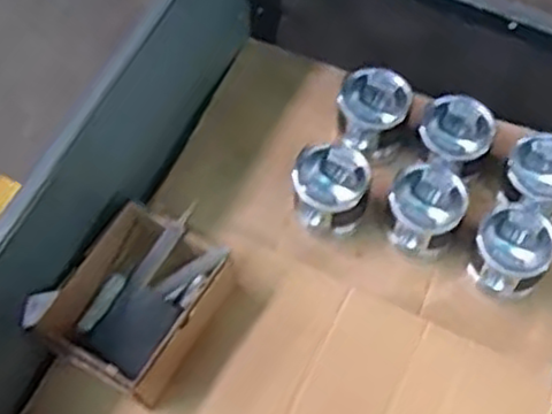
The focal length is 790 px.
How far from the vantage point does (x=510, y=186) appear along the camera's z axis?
99.9 cm

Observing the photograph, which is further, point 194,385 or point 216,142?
point 216,142

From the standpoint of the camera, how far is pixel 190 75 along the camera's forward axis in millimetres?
1097

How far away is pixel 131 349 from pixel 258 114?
1.313ft

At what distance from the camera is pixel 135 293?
3.161 ft

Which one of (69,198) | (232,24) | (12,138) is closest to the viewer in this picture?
(69,198)

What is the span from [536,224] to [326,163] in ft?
0.920

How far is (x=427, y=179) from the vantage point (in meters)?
1.009

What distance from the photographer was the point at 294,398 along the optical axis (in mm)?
967

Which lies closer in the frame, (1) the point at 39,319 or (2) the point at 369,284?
(1) the point at 39,319

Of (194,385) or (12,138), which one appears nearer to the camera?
(194,385)

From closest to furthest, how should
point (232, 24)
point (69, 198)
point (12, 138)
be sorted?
1. point (69, 198)
2. point (232, 24)
3. point (12, 138)

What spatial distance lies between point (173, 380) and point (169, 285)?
0.116m

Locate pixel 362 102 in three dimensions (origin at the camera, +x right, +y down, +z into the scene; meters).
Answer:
(0.122, -0.146, 1.095)

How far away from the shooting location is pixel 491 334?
3.227 ft

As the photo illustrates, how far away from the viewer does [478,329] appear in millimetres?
988

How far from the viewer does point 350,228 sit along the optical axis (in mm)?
1063

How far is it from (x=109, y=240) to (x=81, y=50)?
113.9 centimetres

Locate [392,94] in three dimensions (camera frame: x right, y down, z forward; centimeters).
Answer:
(16.3, -15.6, 108.9)

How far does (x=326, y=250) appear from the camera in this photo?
1.052 metres

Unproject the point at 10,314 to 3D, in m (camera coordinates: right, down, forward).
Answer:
(-0.291, 0.118, 0.883)

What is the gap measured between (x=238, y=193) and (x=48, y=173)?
0.991ft

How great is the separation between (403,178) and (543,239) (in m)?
0.190
